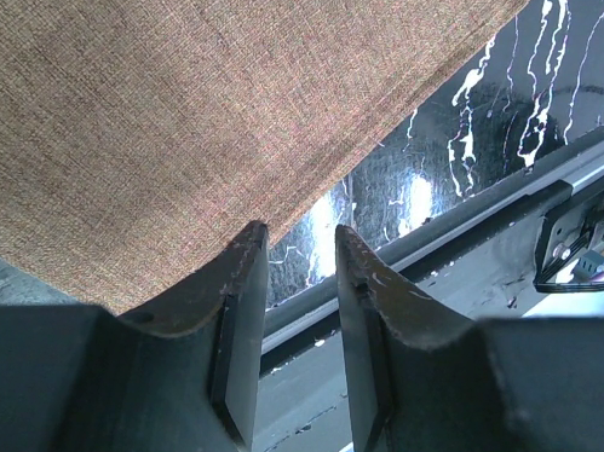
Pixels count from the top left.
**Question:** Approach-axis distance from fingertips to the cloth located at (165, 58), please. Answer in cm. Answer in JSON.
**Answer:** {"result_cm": 3.5}

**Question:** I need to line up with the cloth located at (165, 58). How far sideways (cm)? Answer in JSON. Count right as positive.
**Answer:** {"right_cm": -4.2}

